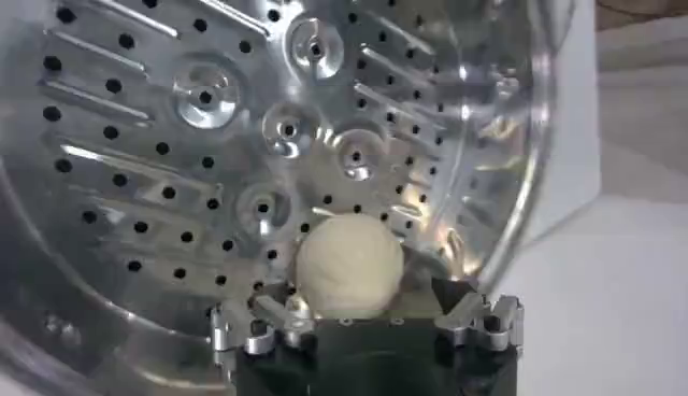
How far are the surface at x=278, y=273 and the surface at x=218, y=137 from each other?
roughly 0.093 meters

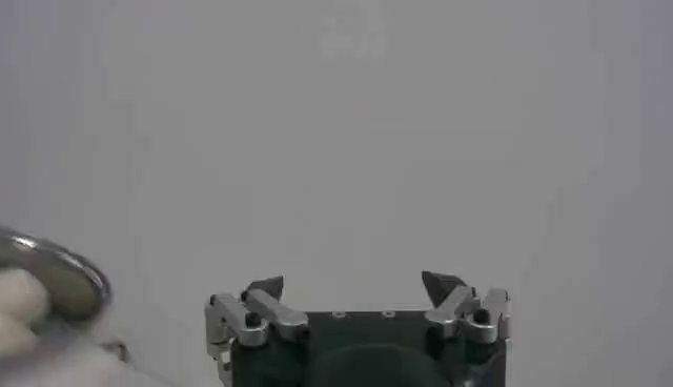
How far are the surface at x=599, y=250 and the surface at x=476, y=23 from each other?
roughly 0.403 meters

